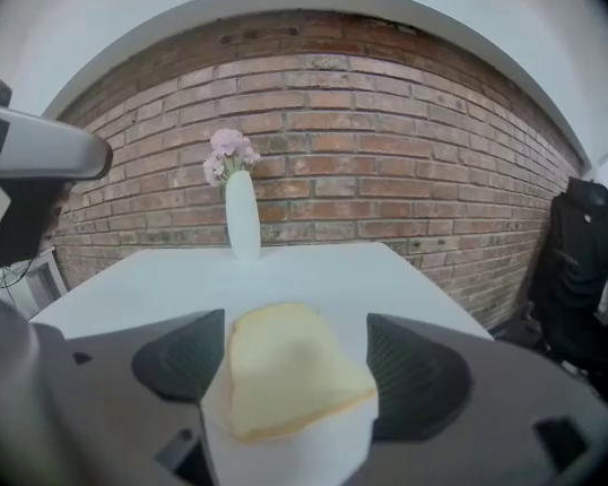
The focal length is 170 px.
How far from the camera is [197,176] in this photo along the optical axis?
395 millimetres

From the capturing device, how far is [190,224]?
17.31 inches

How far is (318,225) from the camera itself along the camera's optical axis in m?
0.45

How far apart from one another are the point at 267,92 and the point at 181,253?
1.627 feet

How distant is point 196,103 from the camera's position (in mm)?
325

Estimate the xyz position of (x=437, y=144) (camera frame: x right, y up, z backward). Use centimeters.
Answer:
(39.7, 28.4, -38.1)

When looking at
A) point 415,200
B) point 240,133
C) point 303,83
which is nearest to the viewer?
point 240,133

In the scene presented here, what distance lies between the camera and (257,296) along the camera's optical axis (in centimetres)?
28.0

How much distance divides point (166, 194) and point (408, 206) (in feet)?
2.31

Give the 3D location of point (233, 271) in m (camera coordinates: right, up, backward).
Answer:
(-0.152, -0.064, -0.353)

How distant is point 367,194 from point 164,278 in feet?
1.77

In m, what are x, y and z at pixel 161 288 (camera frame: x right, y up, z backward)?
(-0.292, -0.098, -0.285)

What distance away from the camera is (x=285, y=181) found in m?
0.41

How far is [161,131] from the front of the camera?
342 mm

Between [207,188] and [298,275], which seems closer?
[298,275]

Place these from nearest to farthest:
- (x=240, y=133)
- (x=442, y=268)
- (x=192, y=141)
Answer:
1. (x=240, y=133)
2. (x=192, y=141)
3. (x=442, y=268)

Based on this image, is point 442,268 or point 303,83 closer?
point 303,83

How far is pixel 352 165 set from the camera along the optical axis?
401 mm

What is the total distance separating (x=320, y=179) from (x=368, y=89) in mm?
280

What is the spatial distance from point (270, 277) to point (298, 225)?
0.17m

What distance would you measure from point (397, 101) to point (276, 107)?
12.84 inches

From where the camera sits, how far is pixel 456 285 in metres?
0.56

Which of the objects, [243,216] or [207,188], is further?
[207,188]
